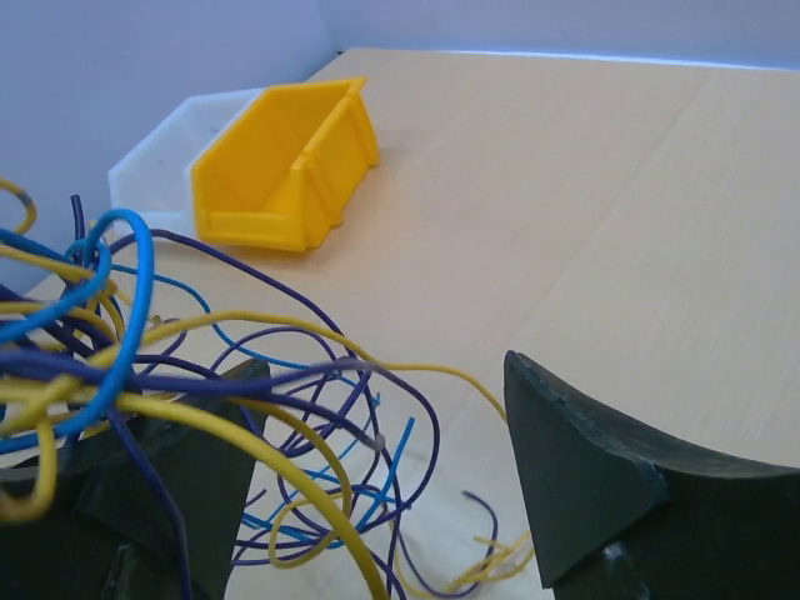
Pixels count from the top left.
The distance separating the yellow bin at 276,180 from the fingertips is 41.3 cm.
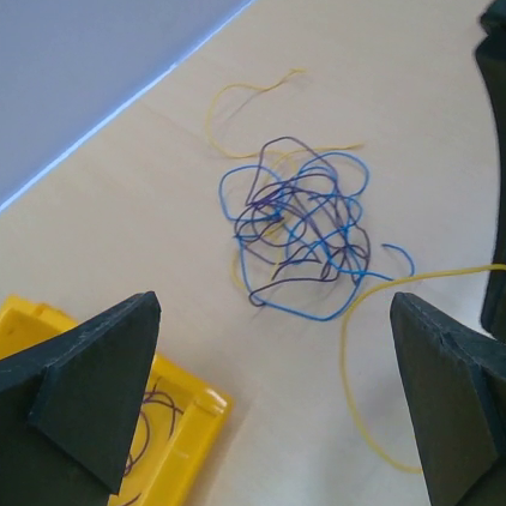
The distance separating the yellow plastic bin at 186,414 from the fingertips is 19.2 cm.
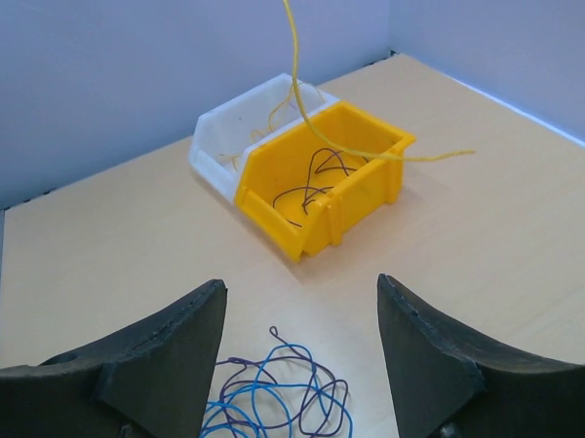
The distance separating the white plastic bin at 226,135 from the fingertips is 39.9 cm.
